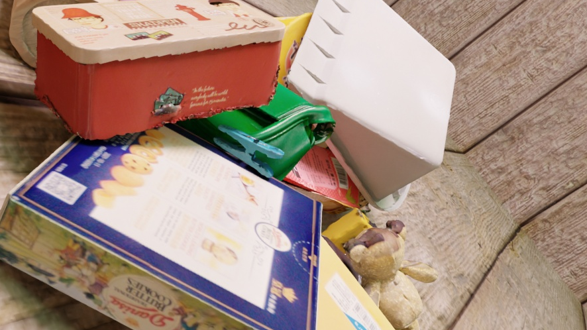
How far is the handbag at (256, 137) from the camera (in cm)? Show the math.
Edges: (177, 123), (334, 127)
Real size ≈ 14.1 cm
Apparent size = √((334 - 177)² + (127 - 123)²) = 157 px
Focal length ≈ 610 px
Depth = focal length × real size / apparent size = 610 × 14.1 / 157 = 54.8 cm
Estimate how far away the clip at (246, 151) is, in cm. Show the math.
Edges: (217, 127), (282, 158)
Real size ≈ 5.5 cm
Apparent size = √((282 - 217)² + (158 - 127)²) = 72 px
Depth = focal length × real size / apparent size = 610 × 5.5 / 72 = 46.6 cm
